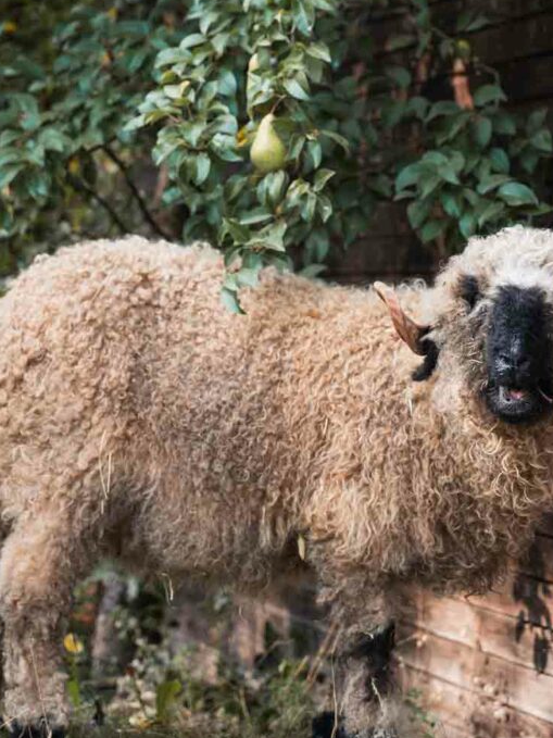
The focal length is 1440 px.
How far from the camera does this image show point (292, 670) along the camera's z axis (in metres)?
6.08

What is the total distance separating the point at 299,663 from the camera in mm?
6140

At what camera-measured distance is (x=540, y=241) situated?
439 cm

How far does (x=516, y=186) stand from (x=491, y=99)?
0.45 m

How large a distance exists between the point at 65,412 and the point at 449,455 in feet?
4.24

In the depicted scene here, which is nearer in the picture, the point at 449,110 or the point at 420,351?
the point at 420,351

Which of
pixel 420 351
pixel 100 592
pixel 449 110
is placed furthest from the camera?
pixel 100 592

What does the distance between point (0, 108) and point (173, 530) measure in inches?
99.0

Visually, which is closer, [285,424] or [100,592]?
[285,424]

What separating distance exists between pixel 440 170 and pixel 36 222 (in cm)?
241

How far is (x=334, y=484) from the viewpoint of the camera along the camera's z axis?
4.68 meters

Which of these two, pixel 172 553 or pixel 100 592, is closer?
pixel 172 553

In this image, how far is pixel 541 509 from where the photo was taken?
4.54 meters

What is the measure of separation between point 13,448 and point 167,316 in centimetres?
69

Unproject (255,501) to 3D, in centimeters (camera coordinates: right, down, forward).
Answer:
(-7, 44, 484)

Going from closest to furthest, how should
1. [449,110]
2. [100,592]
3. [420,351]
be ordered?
[420,351] → [449,110] → [100,592]

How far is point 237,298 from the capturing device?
473 centimetres

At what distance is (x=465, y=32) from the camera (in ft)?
18.9

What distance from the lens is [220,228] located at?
5270 millimetres

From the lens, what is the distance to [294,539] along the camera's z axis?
494 centimetres

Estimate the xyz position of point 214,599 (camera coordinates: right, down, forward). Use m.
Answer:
(-0.29, 1.07, 6.77)

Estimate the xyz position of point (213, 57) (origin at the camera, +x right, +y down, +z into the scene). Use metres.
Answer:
(-0.23, -1.12, 5.12)

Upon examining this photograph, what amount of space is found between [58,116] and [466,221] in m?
1.88
